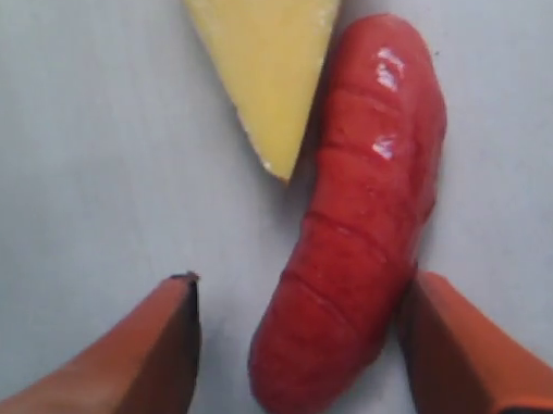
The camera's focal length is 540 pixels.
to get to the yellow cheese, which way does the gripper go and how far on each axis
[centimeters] left: 0.7 centimeters, up: 6.3 centimeters, forward: 0.3 centimeters
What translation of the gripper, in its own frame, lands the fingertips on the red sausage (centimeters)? right: 1.1 centimeters, up: 2.3 centimeters, back: 0.3 centimeters
